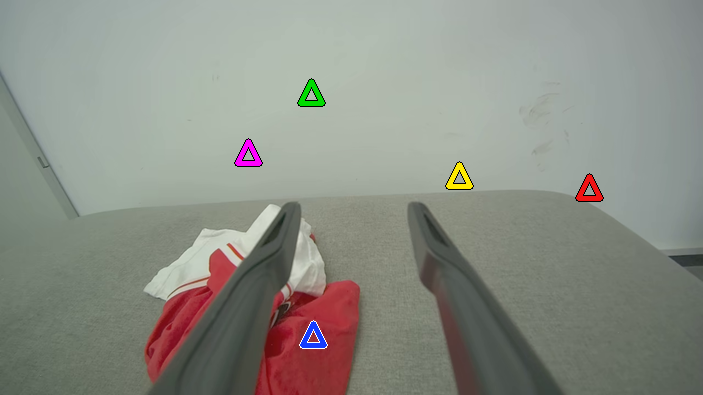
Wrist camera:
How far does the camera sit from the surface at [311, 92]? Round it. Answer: 0.62 m
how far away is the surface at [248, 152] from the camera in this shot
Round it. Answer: 0.70 m
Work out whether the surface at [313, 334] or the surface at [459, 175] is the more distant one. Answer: The surface at [459, 175]
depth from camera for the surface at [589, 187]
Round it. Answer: 0.64 m
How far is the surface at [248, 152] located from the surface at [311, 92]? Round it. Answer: 0.23 m
